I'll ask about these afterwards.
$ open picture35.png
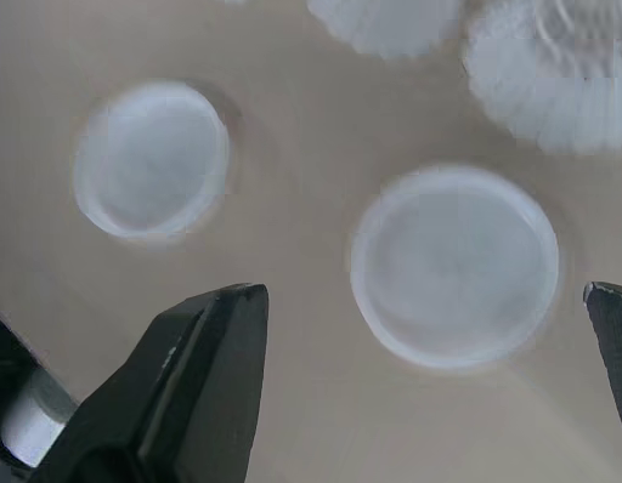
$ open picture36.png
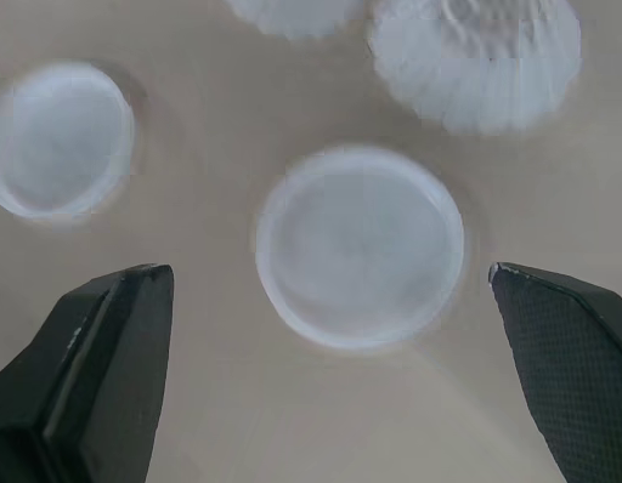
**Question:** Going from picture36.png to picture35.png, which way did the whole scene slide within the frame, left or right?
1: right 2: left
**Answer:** 1: right

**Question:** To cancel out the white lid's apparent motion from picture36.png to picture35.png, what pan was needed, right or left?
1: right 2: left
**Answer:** 1: right

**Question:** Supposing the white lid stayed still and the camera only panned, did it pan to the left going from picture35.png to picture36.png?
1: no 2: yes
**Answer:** 1: no

